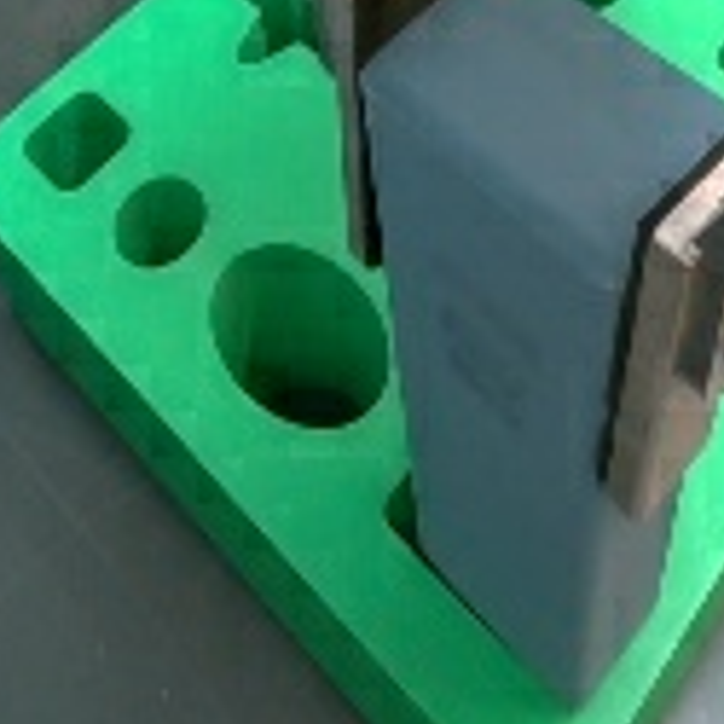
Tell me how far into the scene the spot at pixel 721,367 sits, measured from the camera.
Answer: 11.4 cm
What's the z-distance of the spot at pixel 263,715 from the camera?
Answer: 24.9 cm
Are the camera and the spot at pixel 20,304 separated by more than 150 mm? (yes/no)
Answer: yes
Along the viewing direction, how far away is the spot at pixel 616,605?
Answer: 17.0 cm
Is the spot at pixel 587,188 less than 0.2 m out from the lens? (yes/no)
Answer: yes
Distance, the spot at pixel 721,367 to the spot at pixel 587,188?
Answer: 2.5 cm
